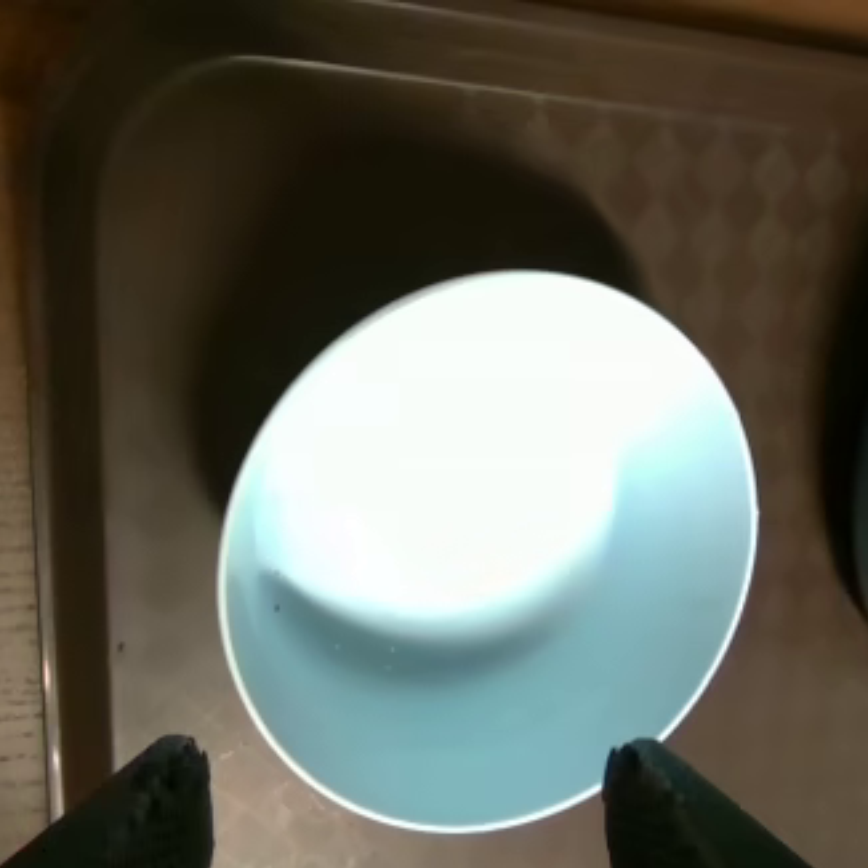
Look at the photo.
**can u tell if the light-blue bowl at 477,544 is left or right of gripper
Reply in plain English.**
The light-blue bowl at 477,544? right.

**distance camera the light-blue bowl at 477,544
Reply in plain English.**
The camera is 22.5 centimetres from the light-blue bowl at 477,544.

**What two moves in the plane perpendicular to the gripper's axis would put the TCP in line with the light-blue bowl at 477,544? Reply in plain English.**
The sideways and vertical offset from the gripper's axis to the light-blue bowl at 477,544 is 1.9 centimetres to the right and 4.2 centimetres down.

